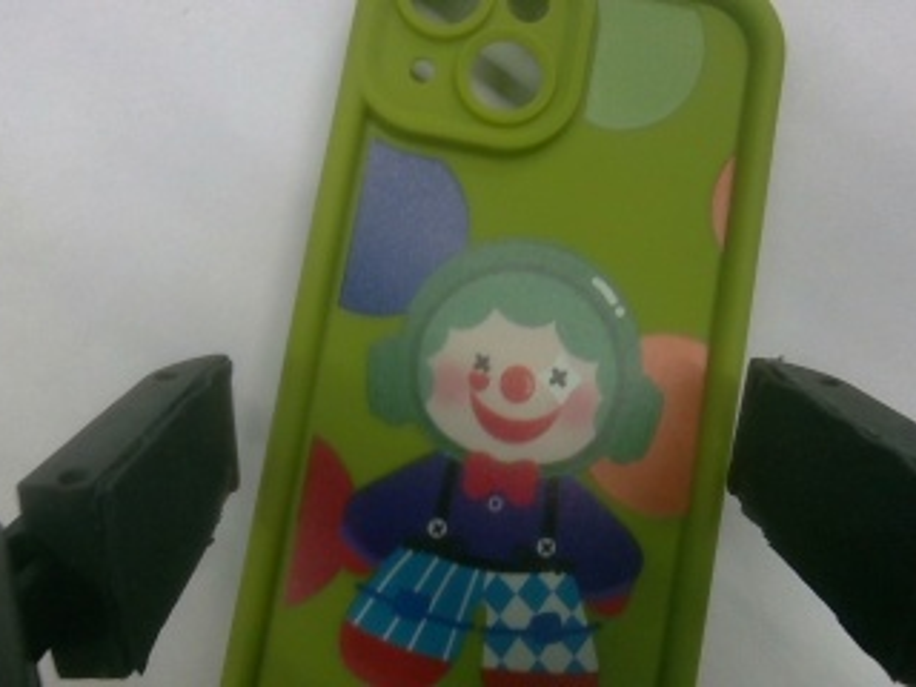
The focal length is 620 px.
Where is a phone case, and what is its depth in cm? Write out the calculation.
Location: (482, 539)
Edge pixels: (296, 313), (738, 378)
Size in the image = √((738 − 296)² + (378 − 313)²) = 447 px
Actual size ≈ 6.4 cm
Depth = focal length × actual size / size in the image = 620 × 6.4 / 447 = 8.9 cm
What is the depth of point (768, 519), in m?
0.084
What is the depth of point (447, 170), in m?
0.091
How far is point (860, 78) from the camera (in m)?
0.122
